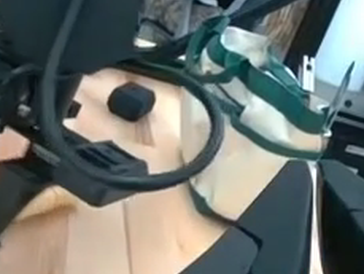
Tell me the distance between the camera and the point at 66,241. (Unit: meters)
0.389
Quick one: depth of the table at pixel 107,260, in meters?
0.386
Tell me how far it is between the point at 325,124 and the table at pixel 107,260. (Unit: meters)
0.196
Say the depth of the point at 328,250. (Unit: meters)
0.090
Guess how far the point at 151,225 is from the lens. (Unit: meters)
0.439
